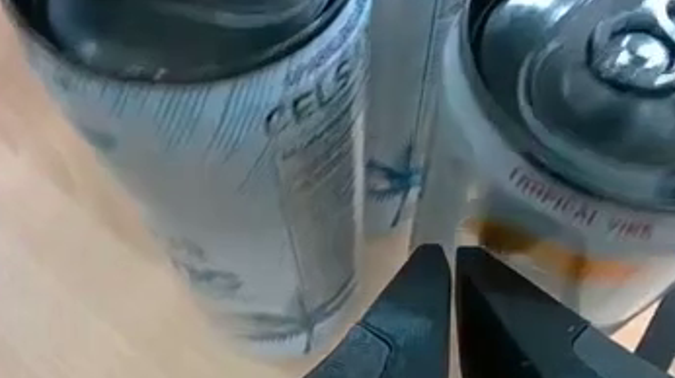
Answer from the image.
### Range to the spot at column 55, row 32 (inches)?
3.6 in or so.

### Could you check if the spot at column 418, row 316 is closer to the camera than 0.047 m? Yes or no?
No

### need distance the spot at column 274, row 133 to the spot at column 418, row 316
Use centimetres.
About 3.7 cm.

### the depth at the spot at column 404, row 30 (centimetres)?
The depth is 13.9 cm.

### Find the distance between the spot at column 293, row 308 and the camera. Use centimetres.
17.0 cm, roughly.

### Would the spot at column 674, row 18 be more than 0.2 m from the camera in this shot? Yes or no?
No

